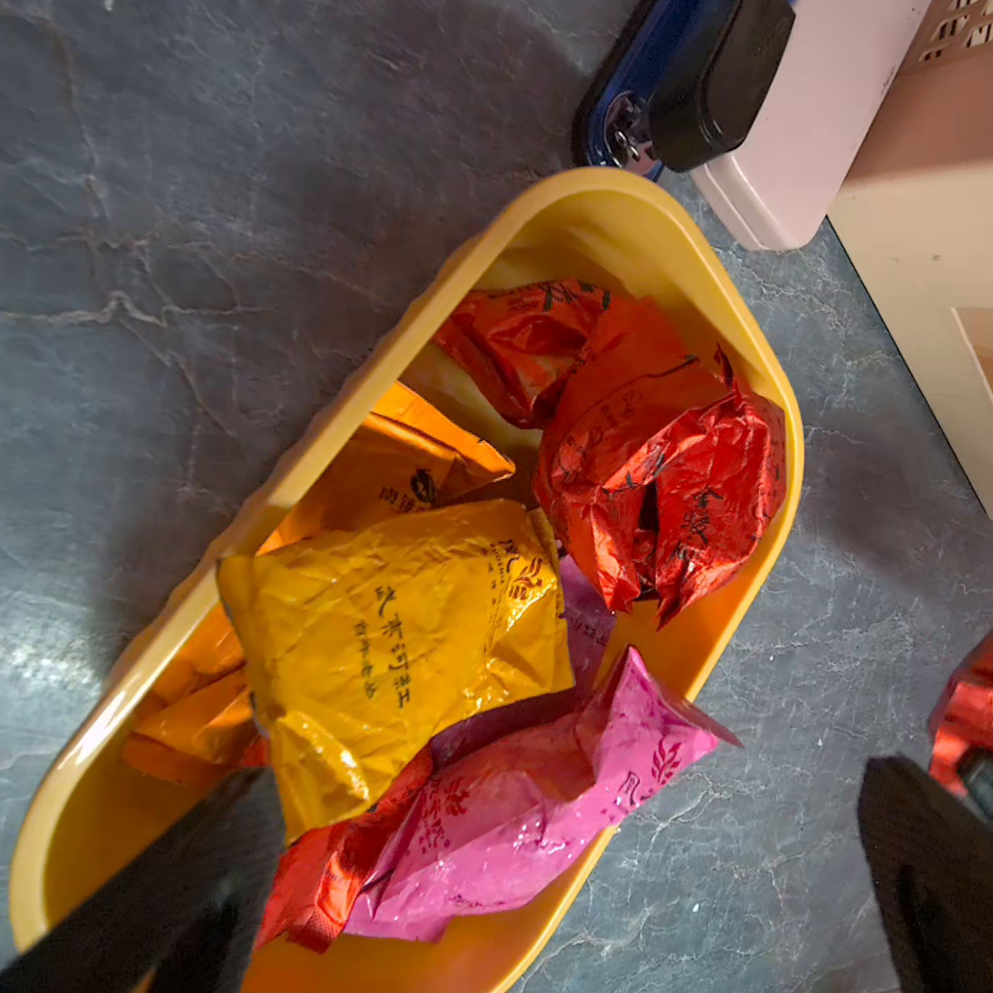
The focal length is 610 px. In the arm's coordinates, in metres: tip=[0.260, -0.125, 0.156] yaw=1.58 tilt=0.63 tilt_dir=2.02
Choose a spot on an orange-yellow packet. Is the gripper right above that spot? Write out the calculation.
Orange-yellow packet: at (399, 625)
Going straight down, the gripper lands at: (422, 613)
Gap right in the image ~ -0.006 m
Gap up in the image ~ -0.001 m
Image right, in the arm's axes = (cos(yaw), sin(yaw)) = (cos(1.58), sin(1.58)) = (-0.009, 1.000)
Image up, in the arm's axes = (-sin(yaw), cos(yaw)) = (-1.000, -0.009)
Move = gap right * image right + gap up * image up = -0.006 * (-0.009, 1.000) + (-0.001) * (-1.000, -0.009) = (0.001, -0.006) m
Goal = tip + move = (0.260, -0.125) + (0.001, -0.006) = (0.261, -0.131) m
Distance to move = sqrt(0.001**2 + (-0.006)**2) = 0.006 m
Lined up (within 0.02 m)? 0.006 < 0.02, so yes
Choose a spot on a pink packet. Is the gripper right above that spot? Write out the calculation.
Pink packet: at (508, 815)
Going straight down, the gripper lands at: (422, 613)
Gap right in the image ~ 0.021 m
Gap up in the image ~ -0.064 m
Image right, in the arm's axes = (cos(yaw), sin(yaw)) = (cos(1.58), sin(1.58)) = (-0.009, 1.000)
Image up, in the arm's axes = (-sin(yaw), cos(yaw)) = (-1.000, -0.009)
Move = gap right * image right + gap up * image up = 0.021 * (-0.009, 1.000) + (-0.064) * (-1.000, -0.009) = (0.064, 0.022) m
Goal = tip + move = (0.260, -0.125) + (0.064, 0.022) = (0.324, -0.103) m
Distance to move = sqrt(0.064**2 + 0.022**2) = 0.068 m
Lined up (within 0.02 m)? 0.068 >= 0.02, so no
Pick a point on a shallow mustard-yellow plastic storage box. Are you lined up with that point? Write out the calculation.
Shallow mustard-yellow plastic storage box: at (599, 227)
Going straight down, the gripper lands at: (422, 613)
Gap right in the image ~ 0.077 m
Gap up in the image ~ 0.091 m
Image right, in the arm's axes = (cos(yaw), sin(yaw)) = (cos(1.58), sin(1.58)) = (-0.009, 1.000)
Image up, in the arm's axes = (-sin(yaw), cos(yaw)) = (-1.000, -0.009)
Move = gap right * image right + gap up * image up = 0.077 * (-0.009, 1.000) + 0.091 * (-1.000, -0.009) = (-0.092, 0.076) m
Goal = tip + move = (0.260, -0.125) + (-0.092, 0.076) = (0.168, -0.049) m
Distance to move = sqrt((-0.092)**2 + 0.076**2) = 0.119 m
Lined up (within 0.02 m)? 0.119 >= 0.02, so no
